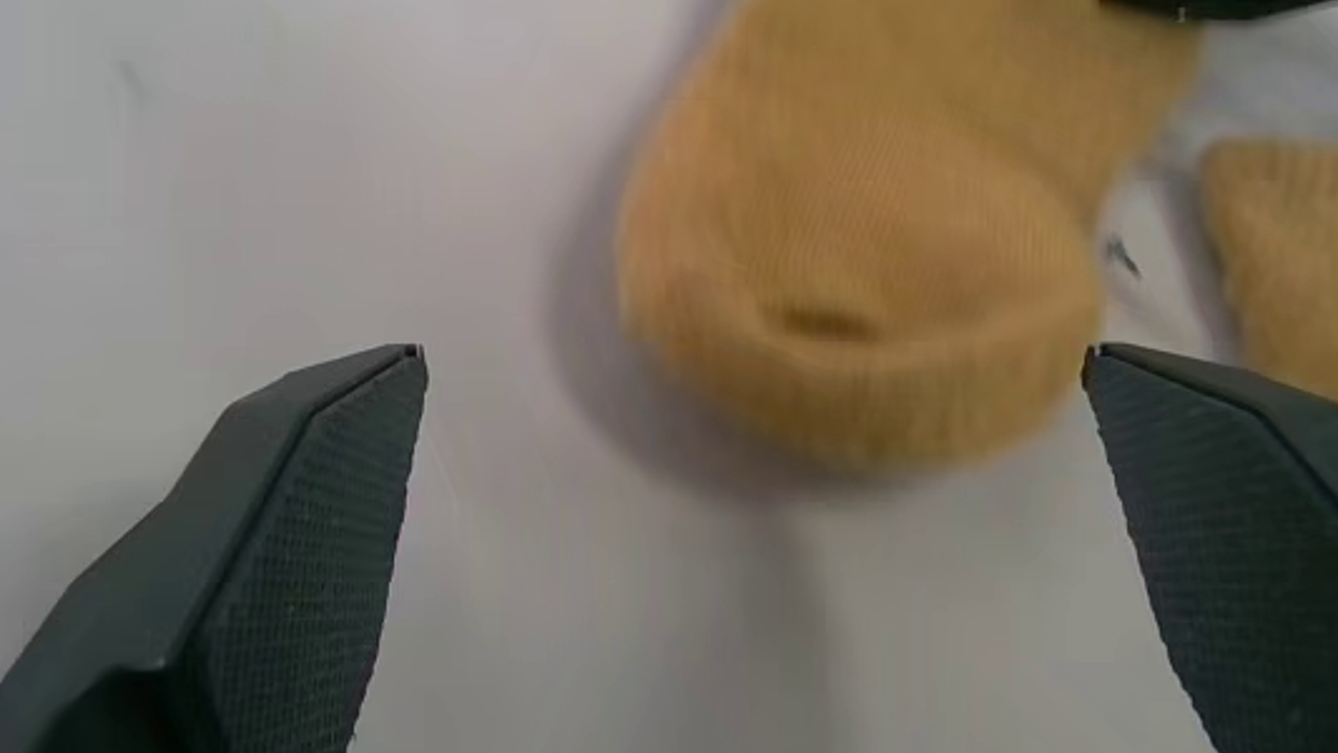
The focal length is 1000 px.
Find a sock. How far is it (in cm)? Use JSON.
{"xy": [857, 257], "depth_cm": 14.7}
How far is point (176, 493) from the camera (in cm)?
6.9
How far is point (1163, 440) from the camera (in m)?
0.087
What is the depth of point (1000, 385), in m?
0.131
